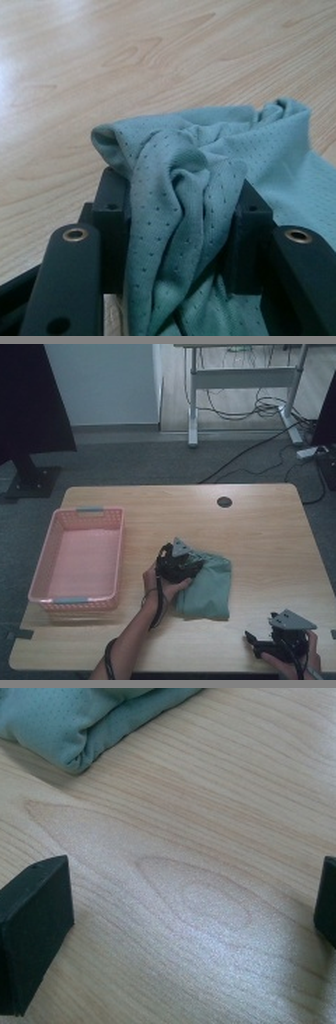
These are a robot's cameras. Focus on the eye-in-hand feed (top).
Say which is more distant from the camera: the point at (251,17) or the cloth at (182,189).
point at (251,17)

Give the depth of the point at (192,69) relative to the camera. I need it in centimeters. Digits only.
22.5

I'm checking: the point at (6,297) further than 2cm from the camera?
yes

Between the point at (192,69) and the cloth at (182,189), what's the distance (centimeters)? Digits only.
16.1

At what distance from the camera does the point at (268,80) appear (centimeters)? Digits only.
22.8

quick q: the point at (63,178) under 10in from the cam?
yes

